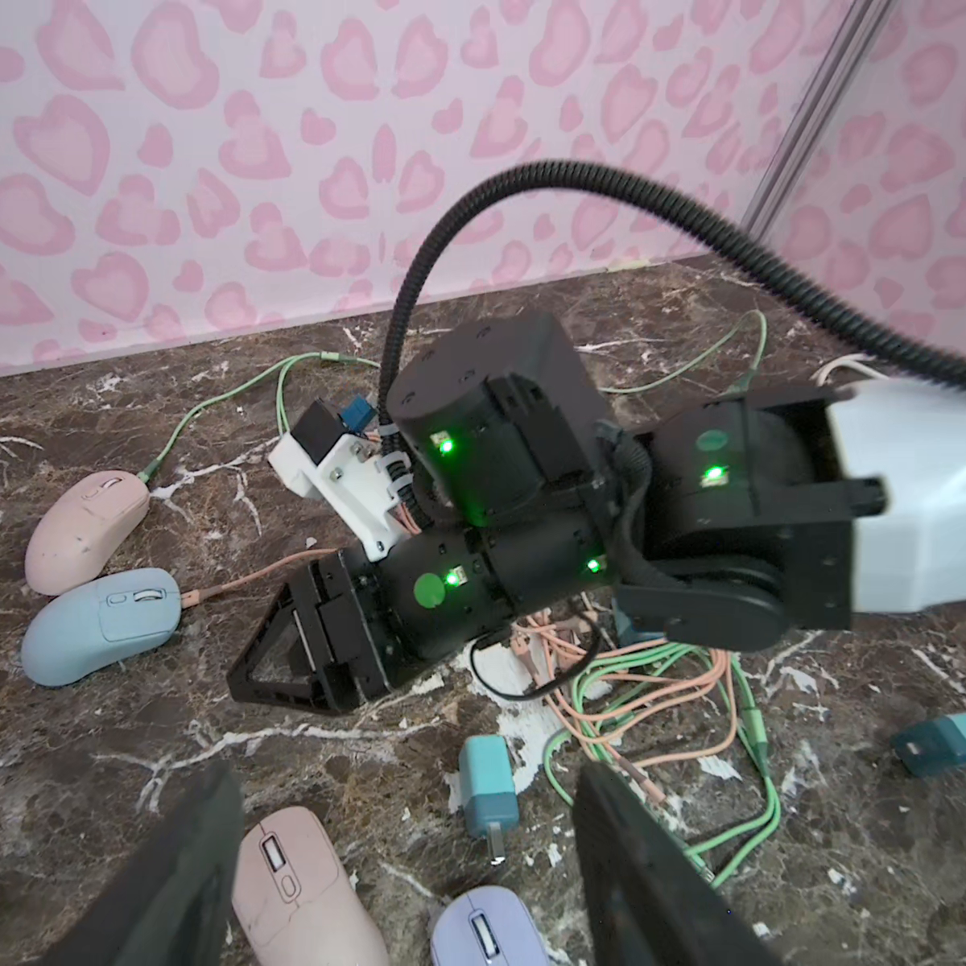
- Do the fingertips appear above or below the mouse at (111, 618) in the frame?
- Below.
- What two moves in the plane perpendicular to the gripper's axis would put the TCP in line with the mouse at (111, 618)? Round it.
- 8 in left, 7 in down.
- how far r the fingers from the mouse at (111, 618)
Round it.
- 14 in.
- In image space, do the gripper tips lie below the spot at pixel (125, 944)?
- No.
